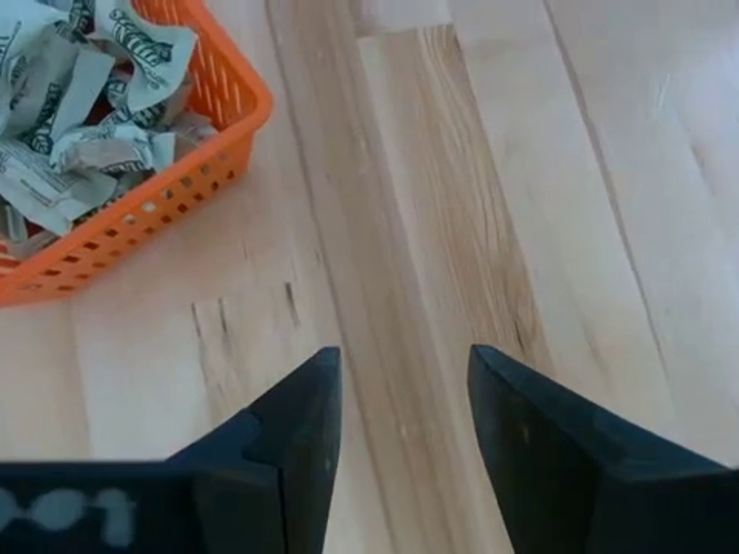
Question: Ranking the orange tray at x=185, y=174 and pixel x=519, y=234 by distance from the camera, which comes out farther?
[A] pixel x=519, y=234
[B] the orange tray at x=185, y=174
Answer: A

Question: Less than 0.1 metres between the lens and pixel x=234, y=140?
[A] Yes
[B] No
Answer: B

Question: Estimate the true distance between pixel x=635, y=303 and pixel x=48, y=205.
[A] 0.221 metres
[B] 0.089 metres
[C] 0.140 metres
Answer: A

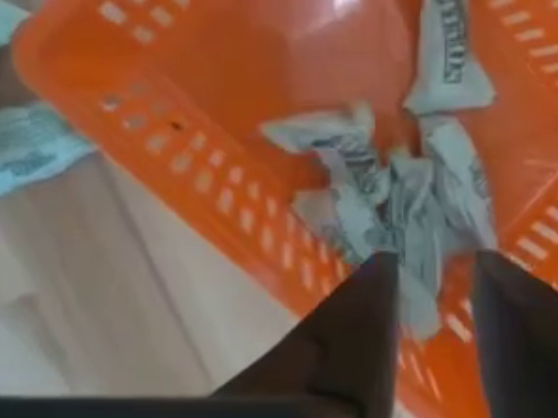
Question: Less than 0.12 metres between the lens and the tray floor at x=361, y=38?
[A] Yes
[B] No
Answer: B

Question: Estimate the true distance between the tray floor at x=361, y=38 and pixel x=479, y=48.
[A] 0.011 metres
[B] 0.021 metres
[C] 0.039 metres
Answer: C

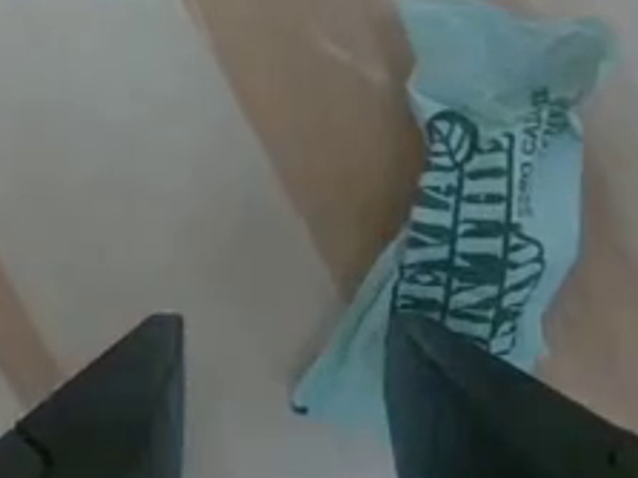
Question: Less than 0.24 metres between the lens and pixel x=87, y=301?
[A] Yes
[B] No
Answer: A

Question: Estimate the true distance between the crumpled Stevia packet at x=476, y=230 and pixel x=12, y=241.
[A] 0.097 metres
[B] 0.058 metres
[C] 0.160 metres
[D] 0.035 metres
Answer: B

